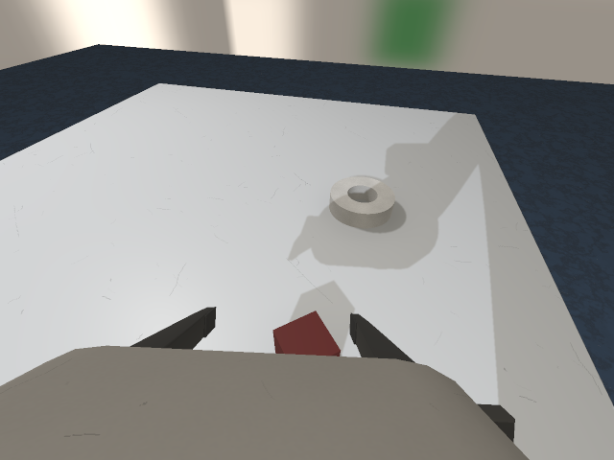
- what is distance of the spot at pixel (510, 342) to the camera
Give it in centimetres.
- 21.5 centimeters
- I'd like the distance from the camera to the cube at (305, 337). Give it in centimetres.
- 18.2 centimeters
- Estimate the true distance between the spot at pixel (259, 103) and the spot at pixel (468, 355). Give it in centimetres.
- 53.0 centimeters
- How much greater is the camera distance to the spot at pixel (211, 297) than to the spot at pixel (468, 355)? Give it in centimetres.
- 3.2 centimeters
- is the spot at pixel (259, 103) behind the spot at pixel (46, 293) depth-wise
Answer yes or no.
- yes
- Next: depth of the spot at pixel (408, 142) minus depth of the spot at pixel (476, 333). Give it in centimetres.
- 23.4 centimeters
